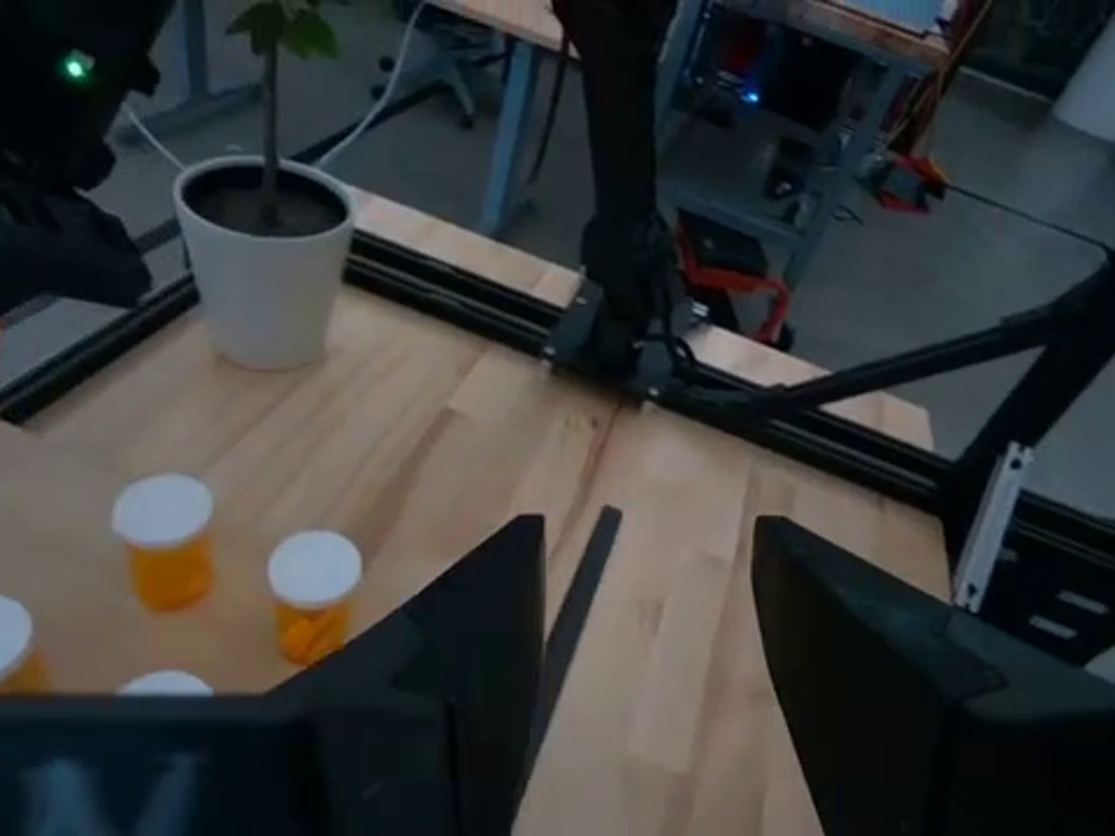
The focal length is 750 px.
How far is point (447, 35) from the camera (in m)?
3.748
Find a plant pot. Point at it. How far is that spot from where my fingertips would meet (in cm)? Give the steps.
Where the fingertips would meet: pixel (660, 556), depth ~ 11.0 cm
Plant pot: pixel (268, 275), depth ~ 56.8 cm
Ahead = object depth - fingertip depth = 56.8 - 11.0 = 45.8 cm
Right of the fingertips ~ -25.4 cm
Down from the fingertips ~ -13.2 cm
Straight-line distance = sqrt(ahead**2 + right**2 + down**2) = sqrt(45.8**2 + (-25.4)**2 + (-13.2)**2) = 54.0 cm
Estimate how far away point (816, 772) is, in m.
0.085
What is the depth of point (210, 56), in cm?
301.3
